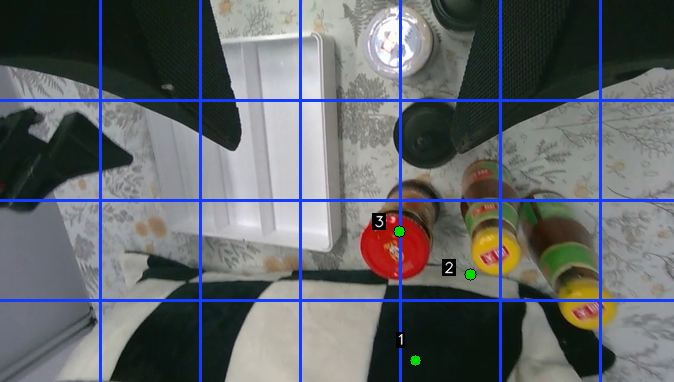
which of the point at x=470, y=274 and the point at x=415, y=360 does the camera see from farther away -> the point at x=470, y=274
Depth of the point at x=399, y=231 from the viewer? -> ~0.328 m
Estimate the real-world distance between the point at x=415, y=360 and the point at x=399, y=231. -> ~0.123 m
